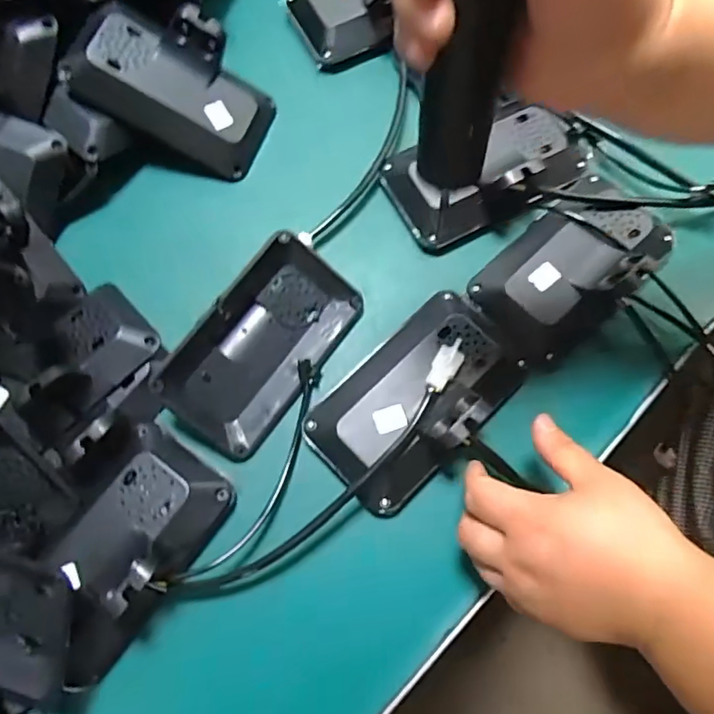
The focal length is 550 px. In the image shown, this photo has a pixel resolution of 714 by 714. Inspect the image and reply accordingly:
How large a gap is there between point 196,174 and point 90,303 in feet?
0.47

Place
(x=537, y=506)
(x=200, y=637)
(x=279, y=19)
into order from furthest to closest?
(x=279, y=19) → (x=200, y=637) → (x=537, y=506)

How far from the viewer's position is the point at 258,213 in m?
0.48

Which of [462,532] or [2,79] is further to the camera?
[2,79]

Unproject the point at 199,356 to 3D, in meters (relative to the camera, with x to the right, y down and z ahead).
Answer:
(-0.114, 0.000, 0.401)

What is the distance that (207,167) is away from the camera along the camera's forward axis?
0.47 m

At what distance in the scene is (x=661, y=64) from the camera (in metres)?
0.22

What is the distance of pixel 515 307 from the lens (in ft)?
1.35

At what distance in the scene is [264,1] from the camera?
0.55 meters

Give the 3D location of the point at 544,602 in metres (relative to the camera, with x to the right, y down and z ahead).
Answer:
(0.101, 0.132, 0.297)

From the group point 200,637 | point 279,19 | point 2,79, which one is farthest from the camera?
point 279,19

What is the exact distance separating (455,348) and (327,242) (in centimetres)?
15.2

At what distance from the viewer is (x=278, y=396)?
1.354ft

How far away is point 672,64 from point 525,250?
0.21 metres

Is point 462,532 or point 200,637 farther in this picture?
point 200,637

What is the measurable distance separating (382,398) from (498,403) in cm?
8.9

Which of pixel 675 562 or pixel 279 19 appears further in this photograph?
pixel 279 19

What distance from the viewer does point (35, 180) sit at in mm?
445

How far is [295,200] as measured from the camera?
0.49 metres

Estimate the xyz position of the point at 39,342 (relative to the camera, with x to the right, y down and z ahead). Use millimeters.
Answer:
(-232, -11, 405)

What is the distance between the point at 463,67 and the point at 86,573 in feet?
1.19

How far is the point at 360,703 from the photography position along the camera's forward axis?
36.1cm

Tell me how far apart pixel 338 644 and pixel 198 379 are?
0.688ft
